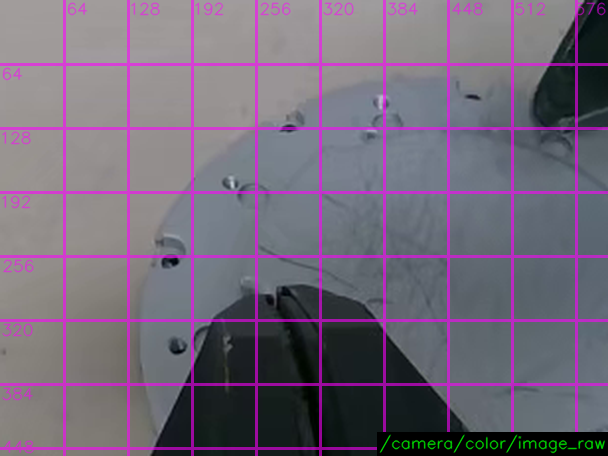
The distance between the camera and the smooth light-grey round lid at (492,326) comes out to 11.8cm.
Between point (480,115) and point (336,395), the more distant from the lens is point (480,115).
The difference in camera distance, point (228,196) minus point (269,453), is 6.6cm.
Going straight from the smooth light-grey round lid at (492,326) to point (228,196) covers 4.7cm.
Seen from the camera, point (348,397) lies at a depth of 7.2cm.
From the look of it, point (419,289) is 12.1cm from the camera.
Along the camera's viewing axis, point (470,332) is 11.7cm out.
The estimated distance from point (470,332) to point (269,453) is 5.9cm.
